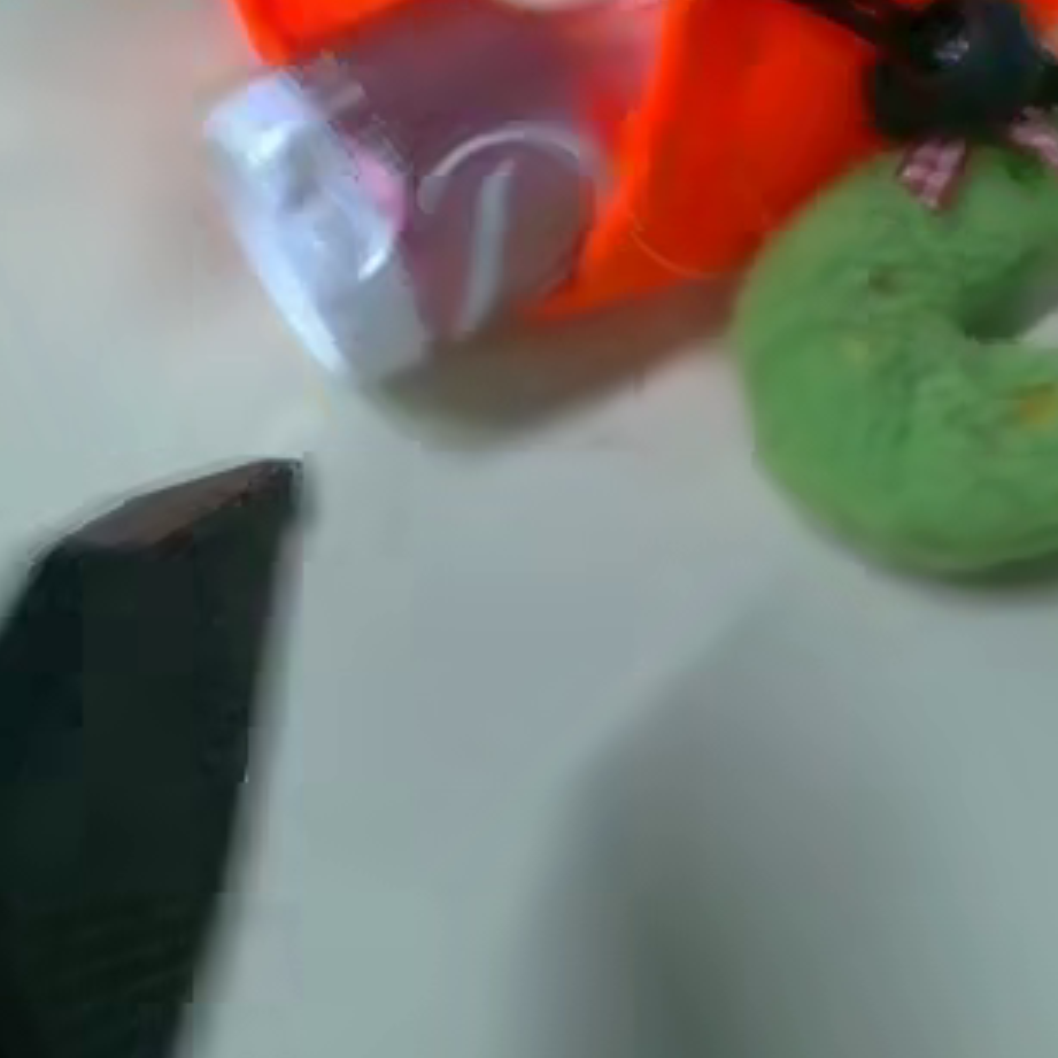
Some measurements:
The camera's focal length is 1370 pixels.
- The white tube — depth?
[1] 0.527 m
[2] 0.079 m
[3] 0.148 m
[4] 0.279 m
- 3
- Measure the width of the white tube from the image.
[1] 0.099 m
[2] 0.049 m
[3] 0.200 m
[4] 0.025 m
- 2
